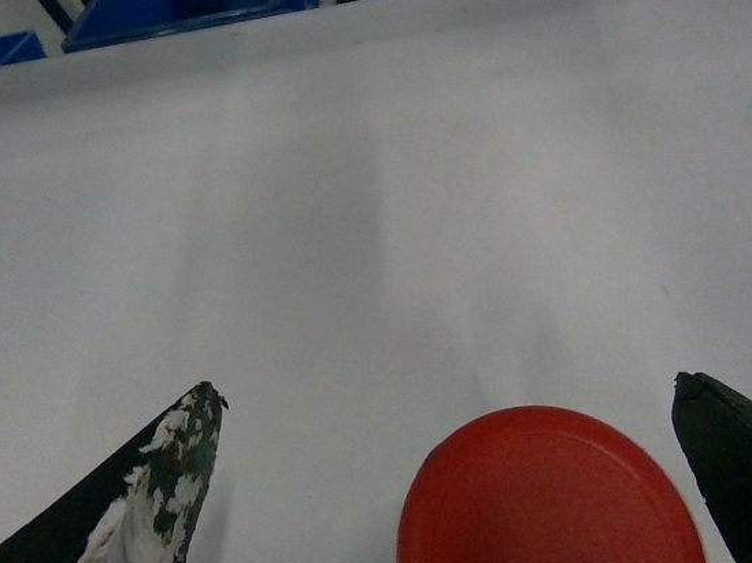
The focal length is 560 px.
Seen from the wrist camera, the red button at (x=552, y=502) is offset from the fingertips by 0.9 cm to the right.
